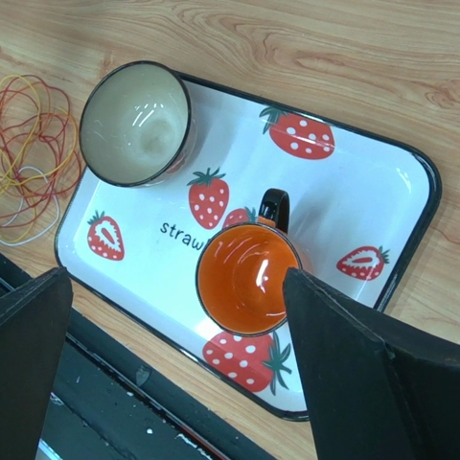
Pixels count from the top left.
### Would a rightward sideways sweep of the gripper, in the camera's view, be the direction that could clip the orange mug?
Yes

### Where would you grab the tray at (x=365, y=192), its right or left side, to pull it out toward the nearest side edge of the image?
Right

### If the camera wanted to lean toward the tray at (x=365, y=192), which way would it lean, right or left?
Right

